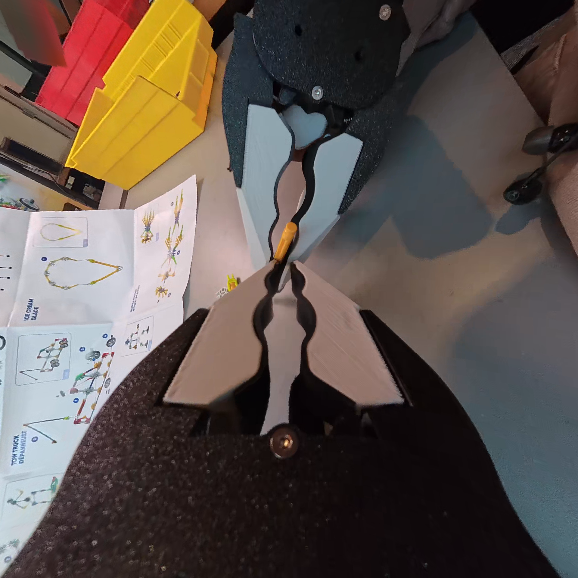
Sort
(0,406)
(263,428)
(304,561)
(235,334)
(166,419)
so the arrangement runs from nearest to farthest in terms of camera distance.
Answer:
(304,561) < (166,419) < (235,334) < (263,428) < (0,406)

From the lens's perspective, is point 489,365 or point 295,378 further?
point 295,378

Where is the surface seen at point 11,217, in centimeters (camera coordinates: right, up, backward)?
(-41.2, 10.6, -36.0)

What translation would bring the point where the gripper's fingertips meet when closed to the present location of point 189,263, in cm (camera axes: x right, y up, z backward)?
(-12.6, 1.8, -15.6)

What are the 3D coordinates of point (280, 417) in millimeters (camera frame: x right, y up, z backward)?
(-6, -94, -178)

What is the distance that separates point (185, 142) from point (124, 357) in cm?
35.7

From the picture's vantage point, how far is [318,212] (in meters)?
0.146

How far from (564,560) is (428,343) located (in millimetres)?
90

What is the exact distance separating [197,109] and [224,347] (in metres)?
0.424

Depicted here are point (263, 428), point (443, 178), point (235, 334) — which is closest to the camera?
point (235, 334)

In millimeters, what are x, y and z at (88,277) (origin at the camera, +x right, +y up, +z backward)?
(-311, 18, -377)

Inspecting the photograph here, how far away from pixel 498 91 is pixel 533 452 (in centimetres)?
20.5

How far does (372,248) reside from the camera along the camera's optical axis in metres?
0.174

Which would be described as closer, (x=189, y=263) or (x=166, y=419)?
(x=166, y=419)

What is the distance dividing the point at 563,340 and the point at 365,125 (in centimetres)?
14.1

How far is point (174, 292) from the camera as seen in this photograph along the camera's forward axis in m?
0.304

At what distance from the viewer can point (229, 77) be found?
11.7cm

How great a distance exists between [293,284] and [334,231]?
8.5 cm

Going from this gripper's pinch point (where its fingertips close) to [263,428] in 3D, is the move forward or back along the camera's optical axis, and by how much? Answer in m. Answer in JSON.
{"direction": "forward", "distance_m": 0.030}

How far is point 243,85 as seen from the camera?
0.390 ft

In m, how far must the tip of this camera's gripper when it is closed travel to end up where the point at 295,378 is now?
0.085

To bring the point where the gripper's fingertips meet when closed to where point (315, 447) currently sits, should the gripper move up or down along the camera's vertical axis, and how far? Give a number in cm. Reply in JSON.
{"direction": "down", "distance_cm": 4.8}

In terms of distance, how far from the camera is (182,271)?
313mm

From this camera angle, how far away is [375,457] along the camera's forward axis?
0.163 ft

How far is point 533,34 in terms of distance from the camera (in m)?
0.215

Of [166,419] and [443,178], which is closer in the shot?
[166,419]

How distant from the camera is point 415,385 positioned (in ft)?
0.225
